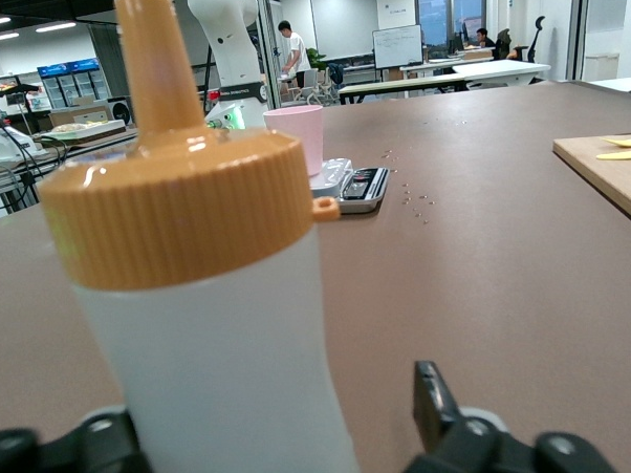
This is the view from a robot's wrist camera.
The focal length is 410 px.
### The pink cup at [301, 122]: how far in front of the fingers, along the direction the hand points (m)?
About 0.357m, forward only.

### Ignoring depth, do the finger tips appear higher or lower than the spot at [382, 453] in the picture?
The finger tips are higher in the picture.

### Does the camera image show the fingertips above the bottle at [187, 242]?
No.

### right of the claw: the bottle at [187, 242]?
No.

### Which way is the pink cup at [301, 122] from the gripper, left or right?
Left, judging by the image.

